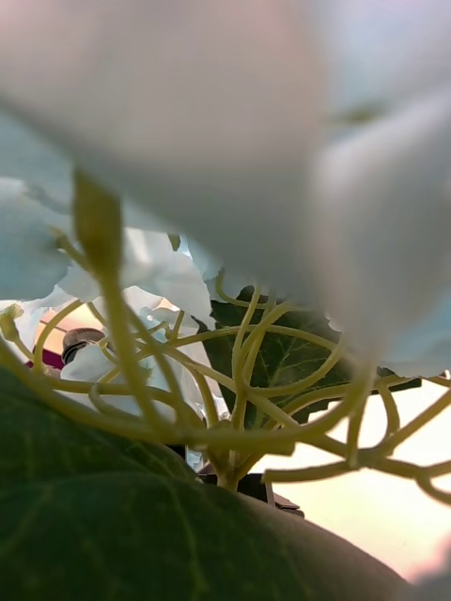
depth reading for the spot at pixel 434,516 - 33.7 cm
